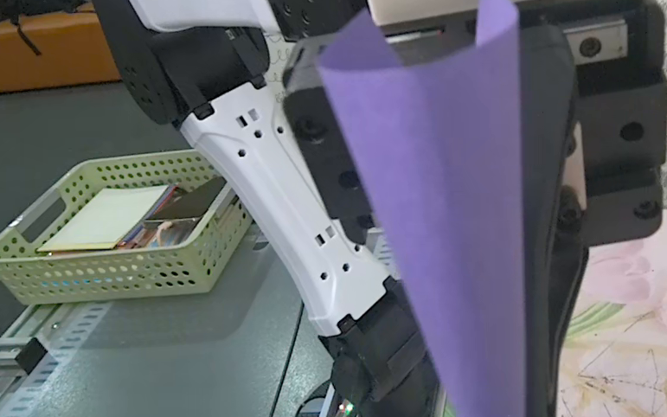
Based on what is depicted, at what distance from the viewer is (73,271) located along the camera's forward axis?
880mm

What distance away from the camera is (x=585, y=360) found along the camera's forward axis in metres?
0.561

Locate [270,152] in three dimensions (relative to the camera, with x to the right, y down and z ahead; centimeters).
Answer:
(-4.4, -4.3, 49.2)

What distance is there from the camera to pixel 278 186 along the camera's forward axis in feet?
1.622

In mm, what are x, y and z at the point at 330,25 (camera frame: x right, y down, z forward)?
(0, -76, 264)

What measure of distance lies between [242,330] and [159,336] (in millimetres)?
106

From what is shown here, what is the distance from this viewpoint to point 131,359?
2.609 ft

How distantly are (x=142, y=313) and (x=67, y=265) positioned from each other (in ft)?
0.359

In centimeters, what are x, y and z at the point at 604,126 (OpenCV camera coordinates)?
(7.3, -2.1, 14.6)

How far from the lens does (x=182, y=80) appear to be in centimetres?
47.0

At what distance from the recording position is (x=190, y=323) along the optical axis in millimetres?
810

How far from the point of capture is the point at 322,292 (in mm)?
506

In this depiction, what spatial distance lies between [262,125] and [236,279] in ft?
1.269

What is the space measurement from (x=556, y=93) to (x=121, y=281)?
811 mm

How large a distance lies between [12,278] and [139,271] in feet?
0.579

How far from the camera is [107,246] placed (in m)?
0.920

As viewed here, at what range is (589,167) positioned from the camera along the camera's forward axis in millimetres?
156

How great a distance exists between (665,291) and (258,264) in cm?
52.7
